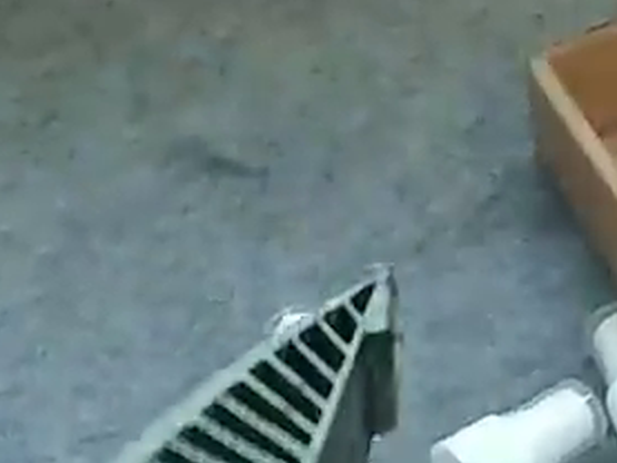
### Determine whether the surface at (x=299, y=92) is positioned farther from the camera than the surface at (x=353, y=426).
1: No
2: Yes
2: Yes

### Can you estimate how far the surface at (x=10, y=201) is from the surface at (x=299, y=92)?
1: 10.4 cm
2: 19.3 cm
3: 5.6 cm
1: 10.4 cm

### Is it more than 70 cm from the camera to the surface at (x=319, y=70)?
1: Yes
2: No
2: No

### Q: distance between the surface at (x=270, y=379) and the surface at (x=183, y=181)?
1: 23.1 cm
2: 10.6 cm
1: 23.1 cm

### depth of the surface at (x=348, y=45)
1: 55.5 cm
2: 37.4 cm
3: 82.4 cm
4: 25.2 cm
2: 37.4 cm

